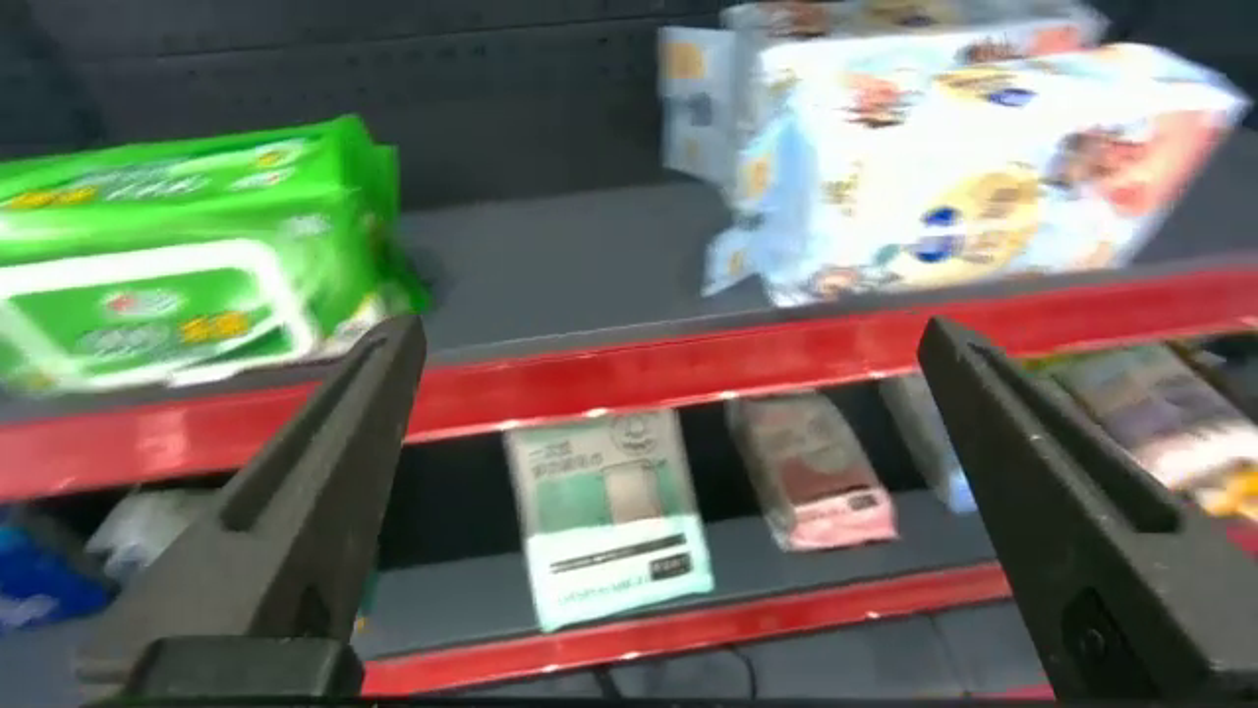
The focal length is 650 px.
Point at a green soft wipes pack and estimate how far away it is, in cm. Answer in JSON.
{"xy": [187, 246], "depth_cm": 26.2}
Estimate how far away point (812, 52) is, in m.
0.352
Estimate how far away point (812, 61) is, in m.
0.353
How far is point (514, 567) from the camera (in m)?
0.660
